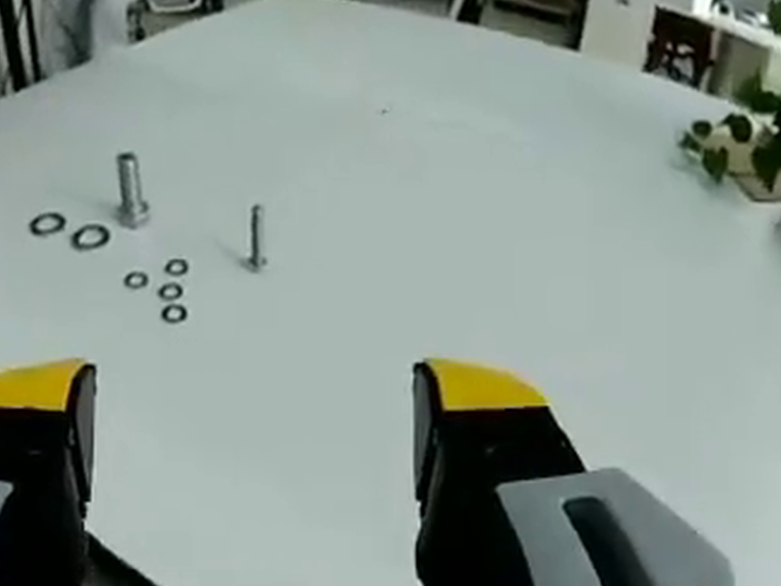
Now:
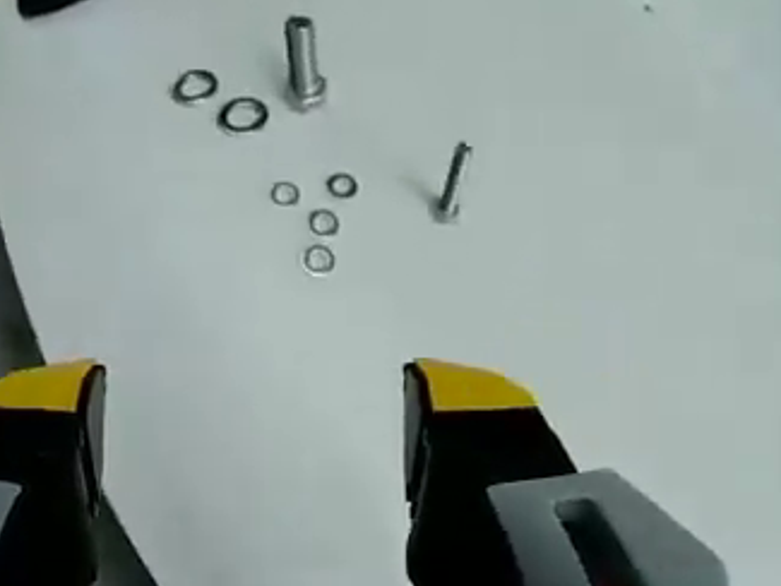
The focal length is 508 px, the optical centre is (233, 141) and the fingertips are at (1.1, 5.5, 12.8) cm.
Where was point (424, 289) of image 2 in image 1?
[258, 315]
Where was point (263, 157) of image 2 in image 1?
[112, 261]
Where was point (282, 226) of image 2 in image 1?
[139, 300]
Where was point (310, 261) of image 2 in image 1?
[168, 316]
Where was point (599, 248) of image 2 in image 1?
[382, 261]
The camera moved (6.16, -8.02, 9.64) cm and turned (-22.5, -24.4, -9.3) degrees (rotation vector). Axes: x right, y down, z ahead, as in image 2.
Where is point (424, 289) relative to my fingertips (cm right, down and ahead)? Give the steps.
Match in image 1: (258, 315)
Lens distortion: large, but it mostly cancels out here
With the camera's turn undone = (258, 315) rotated by (22.5, 24.4, 9.3) degrees = (473, 135)
Shift in y = 135 - 289 = -154 px
Pixels from centre = 135 - 141 = -6 px
Depth = (focal length * move down - pixels from centre * move ahead) / shift = (508 * (-8.02) - (-6) * 9.64) / (-154) = (-4074.16 - (-57.84)) / (-154) = -4016.32 / (-154) = 26.1 cm
Right of the camera: about 10.6 cm
Down from the camera: about 8.2 cm
Offset = (right, down, depth) - fingertips = (10.6, 8.2, 26.1) - (1.1, 5.5, 12.8) = (9.5, 2.7, 13.3) cm
Is that point where the fingertips would close? no
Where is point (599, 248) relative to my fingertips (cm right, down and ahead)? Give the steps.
Match in image 1: (382, 261)
Lens distortion: too large to triangulate
Estimated depth: about 24.3 cm
Right of the camera: about 22.1 cm
Down from the camera: about 6.5 cm
Offset = (right, down, depth) - fingertips = (22.1, 6.5, 24.3) - (1.1, 5.5, 12.8) = (21.0, 1.0, 11.5) cm
Is that point where the fingertips would close? no
